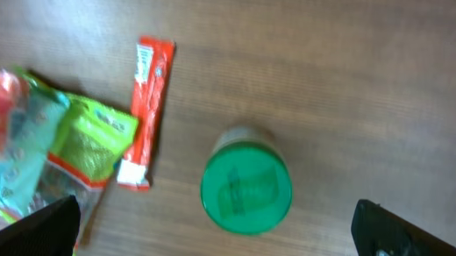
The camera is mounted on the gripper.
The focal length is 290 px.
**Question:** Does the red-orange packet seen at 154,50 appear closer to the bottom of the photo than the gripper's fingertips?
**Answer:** No.

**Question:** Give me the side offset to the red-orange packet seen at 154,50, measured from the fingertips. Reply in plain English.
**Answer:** In the left-right direction, the red-orange packet seen at 154,50 is displaced from the claw by 0.060 metres left.

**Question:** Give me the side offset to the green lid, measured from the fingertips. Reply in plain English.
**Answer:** In the left-right direction, the green lid is displaced from the claw by 0.021 metres right.

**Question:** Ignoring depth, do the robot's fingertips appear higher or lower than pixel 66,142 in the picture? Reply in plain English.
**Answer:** The robot's fingertips are lower in the picture.

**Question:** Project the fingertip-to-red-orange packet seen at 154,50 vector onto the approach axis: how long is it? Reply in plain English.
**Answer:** Depth-wise, along the approach, the red-orange packet seen at 154,50 lies in front of the fingers by 0.200 metres.

